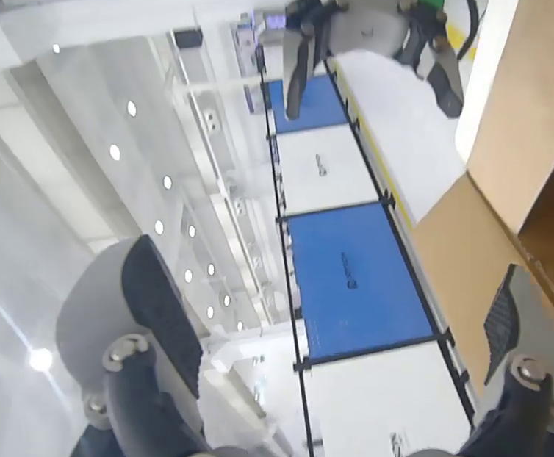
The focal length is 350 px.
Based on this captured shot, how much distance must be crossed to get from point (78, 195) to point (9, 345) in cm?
311.8

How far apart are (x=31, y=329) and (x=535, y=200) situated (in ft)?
28.777

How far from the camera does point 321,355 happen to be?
2.460m

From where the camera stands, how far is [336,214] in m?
3.282

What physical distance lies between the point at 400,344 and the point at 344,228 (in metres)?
1.155

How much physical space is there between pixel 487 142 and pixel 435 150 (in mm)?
2034

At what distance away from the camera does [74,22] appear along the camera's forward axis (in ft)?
20.243

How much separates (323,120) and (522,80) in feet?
13.489

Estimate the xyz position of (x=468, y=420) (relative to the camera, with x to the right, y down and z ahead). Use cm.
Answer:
(121.8, 123.8, 202.9)

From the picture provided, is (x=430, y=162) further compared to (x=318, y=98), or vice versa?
(x=318, y=98)

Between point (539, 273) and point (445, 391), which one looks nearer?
point (539, 273)

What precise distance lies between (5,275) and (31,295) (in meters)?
0.631

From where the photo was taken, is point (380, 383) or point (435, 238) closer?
point (435, 238)

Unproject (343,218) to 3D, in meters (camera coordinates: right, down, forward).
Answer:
(0.620, -0.095, 3.237)

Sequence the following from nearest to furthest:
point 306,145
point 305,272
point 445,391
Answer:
point 445,391, point 305,272, point 306,145

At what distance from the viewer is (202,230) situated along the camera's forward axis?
8689 mm

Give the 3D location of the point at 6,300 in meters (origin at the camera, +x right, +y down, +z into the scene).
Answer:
(-4.957, 1.326, 6.857)

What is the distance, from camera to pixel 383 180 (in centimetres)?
340.3

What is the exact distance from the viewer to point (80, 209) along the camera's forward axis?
26.435ft

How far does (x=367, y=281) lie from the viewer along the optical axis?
279.1 cm

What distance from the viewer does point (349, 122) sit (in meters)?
4.149

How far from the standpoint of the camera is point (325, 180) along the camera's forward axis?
3582mm

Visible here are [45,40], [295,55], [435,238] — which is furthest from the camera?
[45,40]
